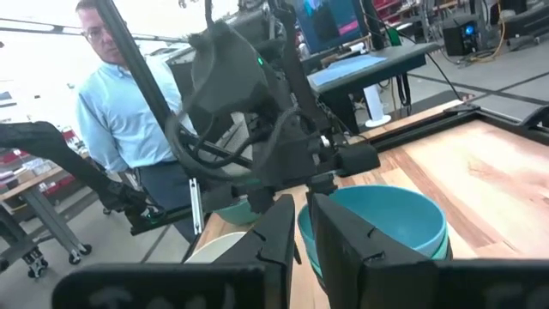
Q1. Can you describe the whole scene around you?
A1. Black gripper fingers are in the foreground, near teal bowls and a white one on a light wooden tabletop. Another black robot arm with cables hangs over the table, and a person in a light blue shirt stands to the left. Behind them is a bright workspace with a screen, other tables and assorted equipment.

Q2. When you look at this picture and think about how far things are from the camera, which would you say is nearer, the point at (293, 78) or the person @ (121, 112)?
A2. the point at (293, 78)

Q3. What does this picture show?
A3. A gripper reaches toward teal bowls on a wooden table, with black robotic equipment and a person in a light blue shirt beyond it.

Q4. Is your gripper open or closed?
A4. Slightly open

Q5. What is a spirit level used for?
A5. It is used to check whether a surface is perfectly horizontal or vertical.

